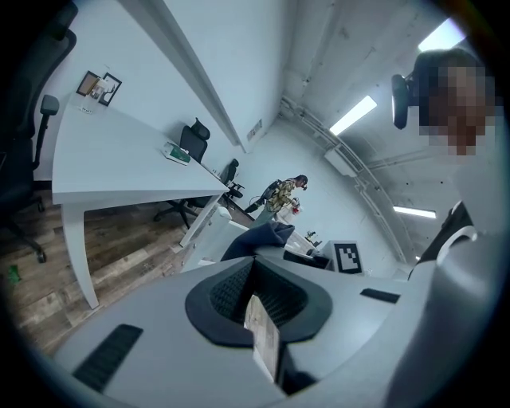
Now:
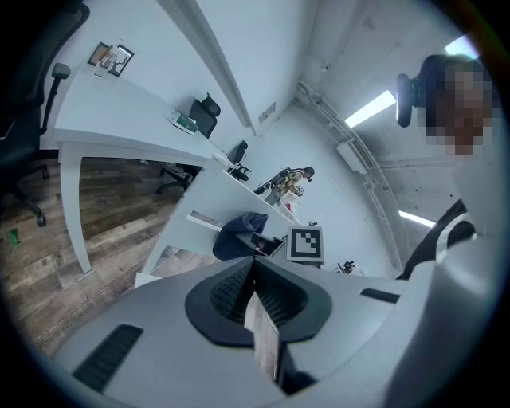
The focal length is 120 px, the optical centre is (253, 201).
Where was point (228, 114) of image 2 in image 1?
[217, 135]
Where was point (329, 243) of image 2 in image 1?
hidden
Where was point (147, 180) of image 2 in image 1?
[143, 208]
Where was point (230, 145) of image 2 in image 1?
[222, 164]
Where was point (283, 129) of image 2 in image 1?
[271, 144]
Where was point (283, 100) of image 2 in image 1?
[268, 116]
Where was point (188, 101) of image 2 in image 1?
[178, 127]
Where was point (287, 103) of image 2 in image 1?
[272, 118]
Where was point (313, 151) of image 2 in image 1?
[302, 162]
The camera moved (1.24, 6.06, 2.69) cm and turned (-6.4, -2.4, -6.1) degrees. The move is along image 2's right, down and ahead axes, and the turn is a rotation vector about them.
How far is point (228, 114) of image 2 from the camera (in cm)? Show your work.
In image 1: (217, 135)
Lens distortion: too large to triangulate
Depth ≈ 169.5 cm
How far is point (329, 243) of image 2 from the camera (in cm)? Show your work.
In image 1: hidden, so can't triangulate
Depth ≈ 324.8 cm
